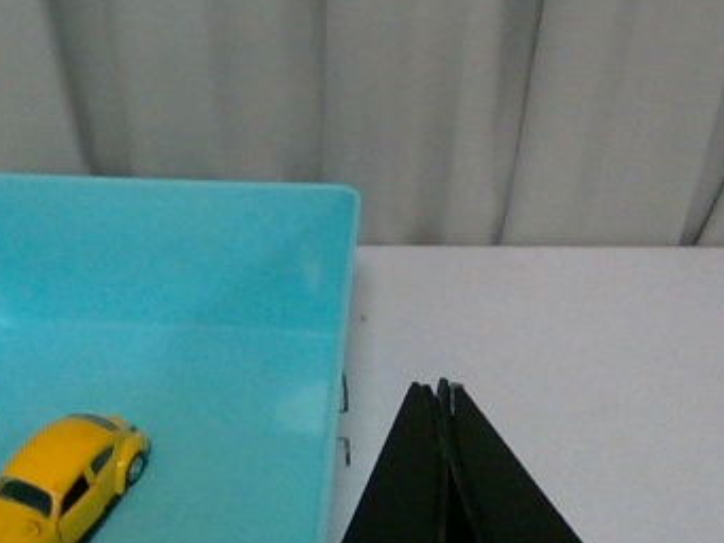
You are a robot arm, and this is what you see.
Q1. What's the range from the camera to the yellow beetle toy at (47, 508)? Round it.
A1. 37cm

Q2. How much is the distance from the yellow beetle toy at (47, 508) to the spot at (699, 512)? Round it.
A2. 31cm

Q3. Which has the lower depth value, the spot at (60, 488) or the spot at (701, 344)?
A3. the spot at (60, 488)

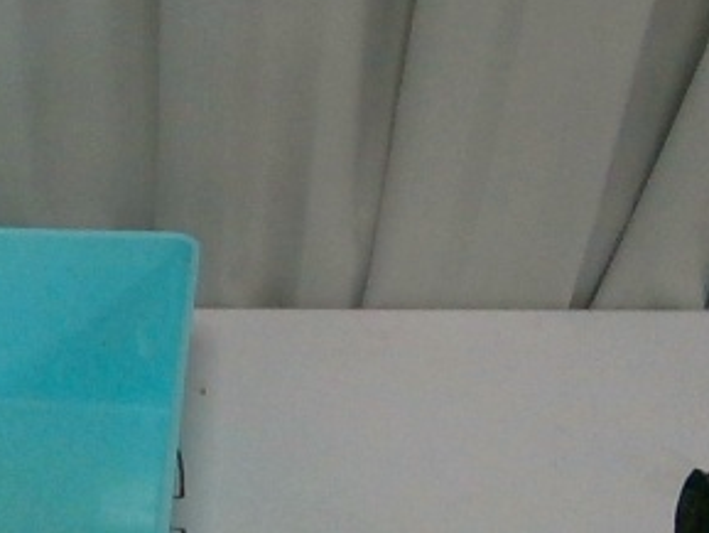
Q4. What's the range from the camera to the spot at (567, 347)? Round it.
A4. 61cm

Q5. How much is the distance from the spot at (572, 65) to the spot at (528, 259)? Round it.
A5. 13cm

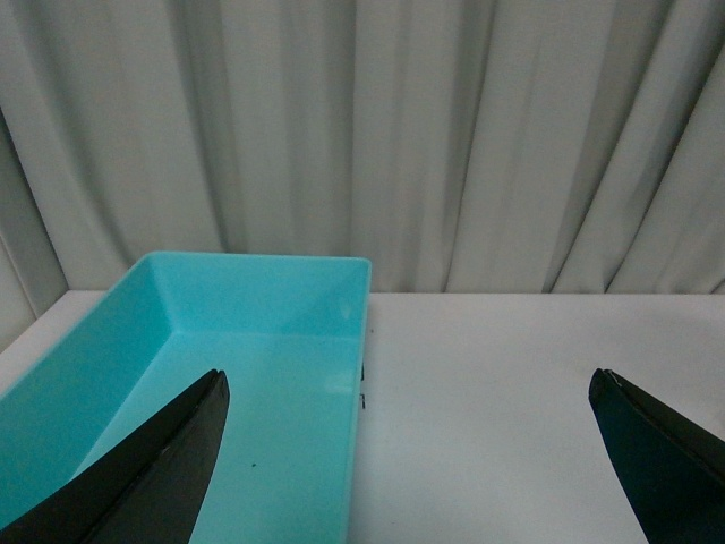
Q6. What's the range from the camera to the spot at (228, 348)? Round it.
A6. 50cm

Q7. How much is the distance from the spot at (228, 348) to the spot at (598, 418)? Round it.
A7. 45cm

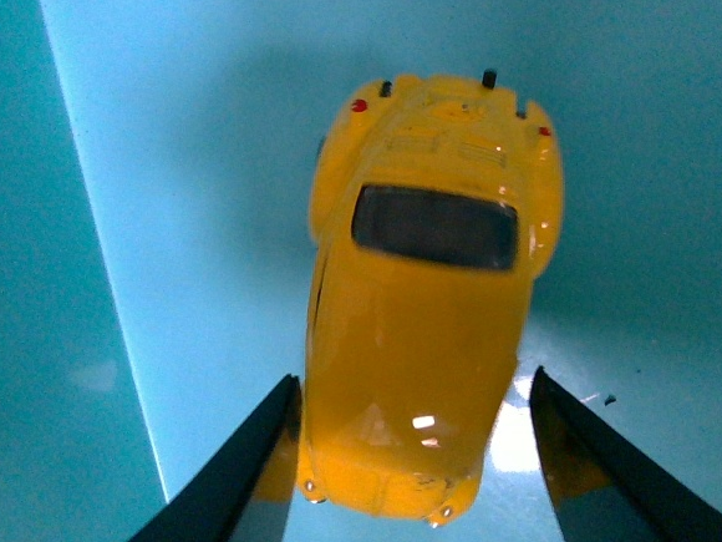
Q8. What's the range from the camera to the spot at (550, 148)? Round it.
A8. 9cm

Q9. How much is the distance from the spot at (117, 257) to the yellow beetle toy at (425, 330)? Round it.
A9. 11cm

